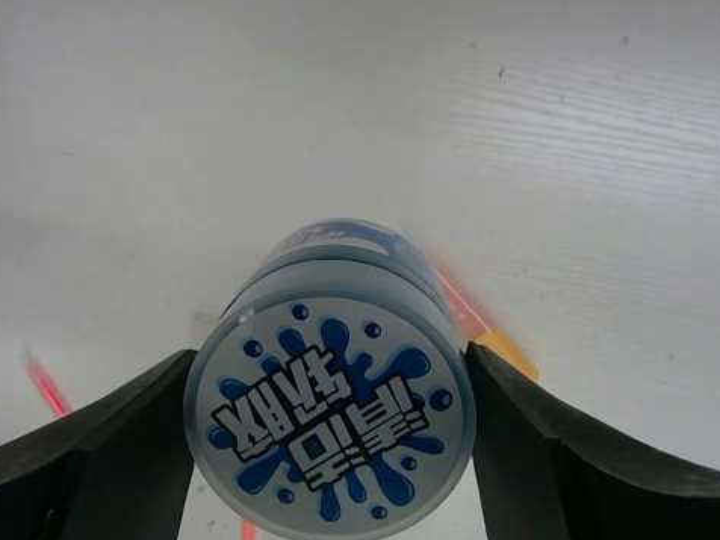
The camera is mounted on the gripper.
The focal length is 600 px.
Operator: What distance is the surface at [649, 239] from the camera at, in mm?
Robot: 361mm.
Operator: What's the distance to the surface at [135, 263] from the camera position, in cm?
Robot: Its depth is about 41.4cm.
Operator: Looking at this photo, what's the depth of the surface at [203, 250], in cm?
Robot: Looks like 40.5cm.
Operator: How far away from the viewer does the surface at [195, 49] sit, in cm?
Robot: It's roughly 39.2cm from the lens.
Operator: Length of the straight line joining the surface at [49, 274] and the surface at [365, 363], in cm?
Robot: About 37.6cm, straight-line.
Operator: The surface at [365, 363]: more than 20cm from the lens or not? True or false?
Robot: False
